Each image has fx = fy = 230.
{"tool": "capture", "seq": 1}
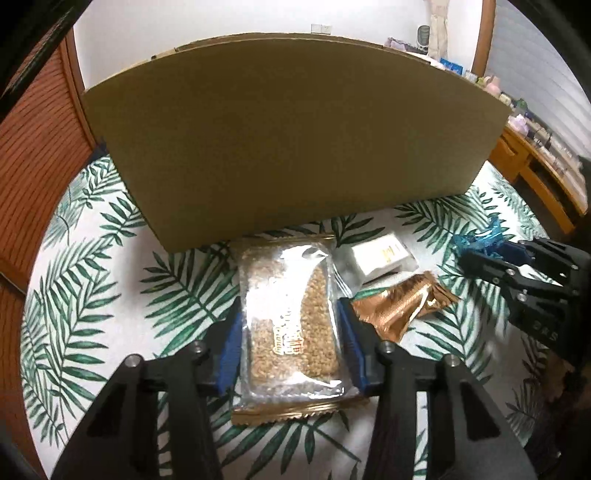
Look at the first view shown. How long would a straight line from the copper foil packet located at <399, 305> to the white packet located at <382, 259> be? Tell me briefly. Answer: About 1.2 inches.
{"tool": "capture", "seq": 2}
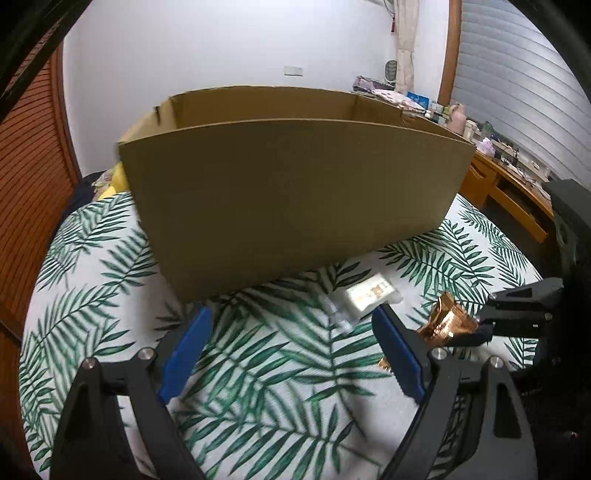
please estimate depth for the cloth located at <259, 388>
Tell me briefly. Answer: 4.6 inches from the camera.
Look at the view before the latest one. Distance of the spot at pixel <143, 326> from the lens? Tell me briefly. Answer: It's 4.5 inches away.
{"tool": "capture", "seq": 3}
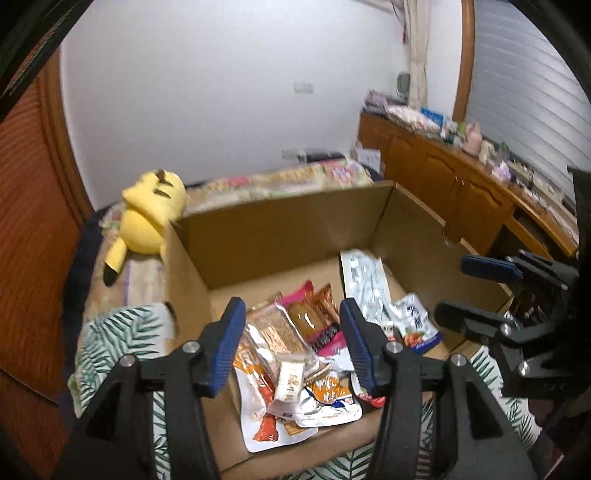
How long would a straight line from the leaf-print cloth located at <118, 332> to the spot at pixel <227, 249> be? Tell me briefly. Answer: About 8.1 inches apart.
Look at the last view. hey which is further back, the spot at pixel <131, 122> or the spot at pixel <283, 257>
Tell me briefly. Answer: The spot at pixel <131, 122> is deeper.
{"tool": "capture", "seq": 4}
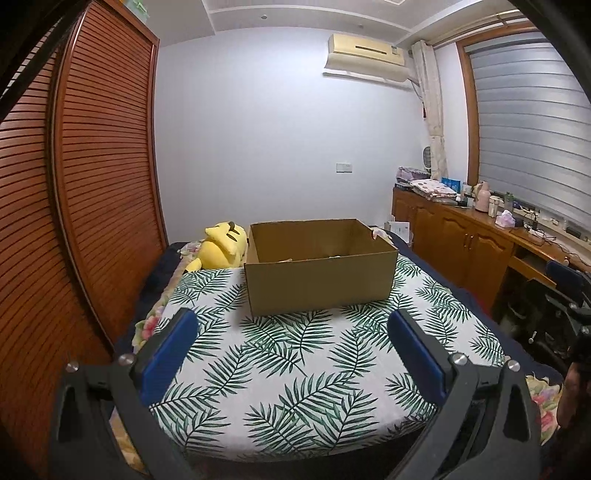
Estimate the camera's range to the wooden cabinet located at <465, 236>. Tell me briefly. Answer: It's about 51.6 inches away.
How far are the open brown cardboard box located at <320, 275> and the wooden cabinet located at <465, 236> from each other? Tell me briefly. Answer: Looks like 59.4 inches.
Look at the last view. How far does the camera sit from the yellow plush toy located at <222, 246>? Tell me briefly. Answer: The yellow plush toy located at <222, 246> sits about 42.4 inches away.
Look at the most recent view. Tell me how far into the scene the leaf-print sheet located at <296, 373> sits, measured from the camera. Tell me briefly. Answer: Approximately 12.3 inches.
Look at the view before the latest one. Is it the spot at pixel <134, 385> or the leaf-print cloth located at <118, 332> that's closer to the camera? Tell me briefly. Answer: Looks like the spot at pixel <134, 385>.
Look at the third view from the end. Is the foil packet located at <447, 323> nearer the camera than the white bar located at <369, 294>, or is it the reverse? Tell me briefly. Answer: The foil packet is closest.
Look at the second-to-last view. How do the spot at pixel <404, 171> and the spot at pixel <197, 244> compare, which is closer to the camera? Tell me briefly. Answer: The nearer one is the spot at pixel <197, 244>.
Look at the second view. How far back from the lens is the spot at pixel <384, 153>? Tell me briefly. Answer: That's 5.0 inches.
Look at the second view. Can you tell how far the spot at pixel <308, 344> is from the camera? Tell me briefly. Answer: The spot at pixel <308, 344> sits about 5.6 inches away.
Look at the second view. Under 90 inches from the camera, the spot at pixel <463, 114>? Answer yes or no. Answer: yes
